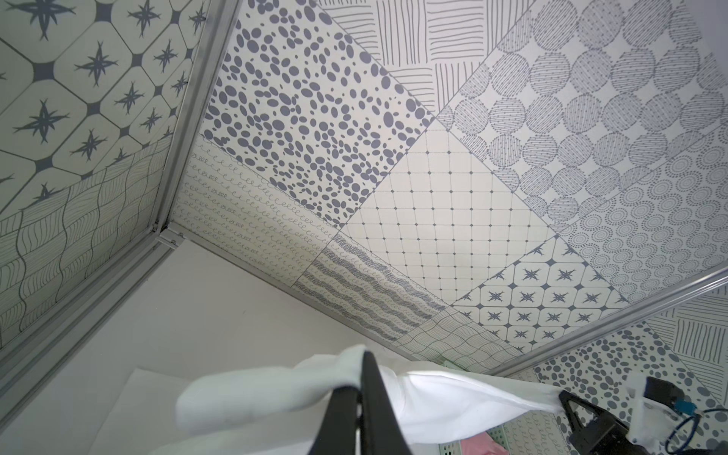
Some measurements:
Q: Say the depth of point (x=275, y=200). (Unit: m) Answer in JSON.
A: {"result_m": 0.636}
Q: Say the depth of point (x=116, y=425). (Unit: m) Answer in JSON.
A: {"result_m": 0.413}
Q: Say the depth of point (x=452, y=61). (Unit: m) Answer in JSON.
A: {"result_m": 0.448}
